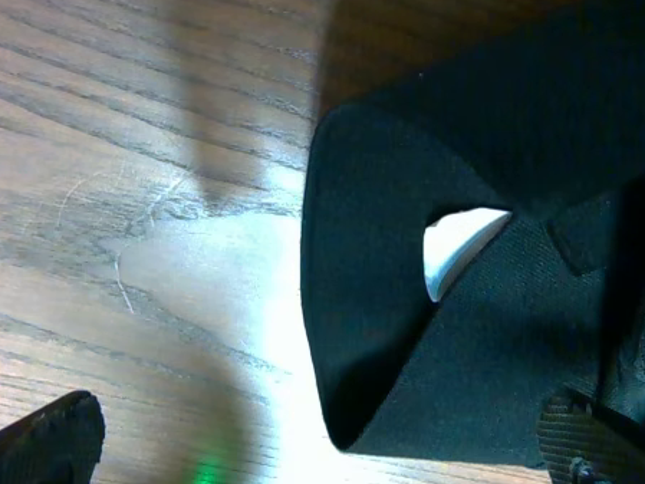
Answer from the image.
Left or right: which way does the small white tag travel to reach the black fabric near 594,127 in this shot? Answer in JSON. Answer: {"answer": "right"}
If the gripper travels 0.9 inches the way it's pointing, do its fingertips pass the point level with the black fabric near 594,127? Answer in JSON. Answer: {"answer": false}
In this image, which way should the gripper move vertically to get farther from the black fabric near 594,127? Answer up or down. Answer in JSON. Answer: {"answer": "down"}
To reach the small white tag, does the gripper need to move down or up in the image? Answer in JSON. Answer: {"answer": "up"}
If the camera-carrying gripper advances 6 inches, do the fingertips travel past the point even with the small white tag? Answer in JSON. Answer: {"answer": true}
